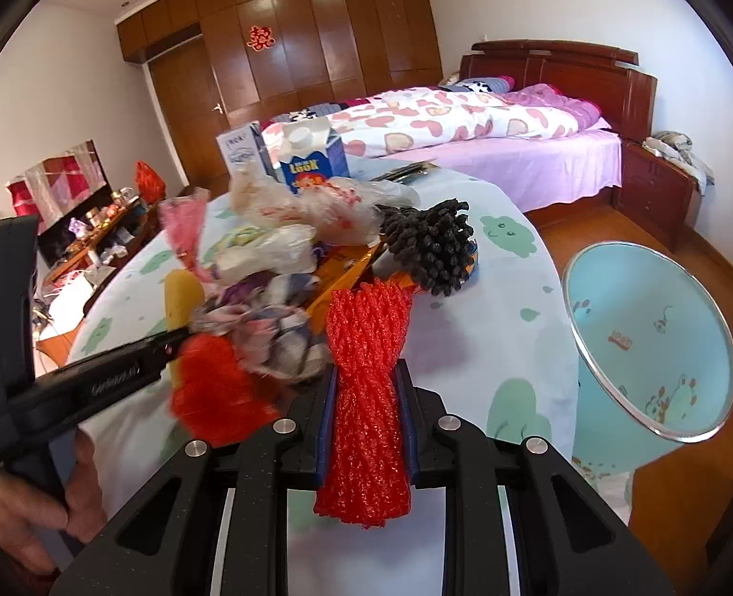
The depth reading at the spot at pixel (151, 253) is 37.8 cm.
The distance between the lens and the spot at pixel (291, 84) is 253.7 cm.
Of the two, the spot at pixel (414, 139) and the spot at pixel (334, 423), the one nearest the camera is the spot at pixel (334, 423).
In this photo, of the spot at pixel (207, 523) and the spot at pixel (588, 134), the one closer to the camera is the spot at pixel (207, 523).
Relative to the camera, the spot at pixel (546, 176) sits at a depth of 104.3 cm.
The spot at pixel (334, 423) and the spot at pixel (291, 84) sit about 352.5 cm from each other.
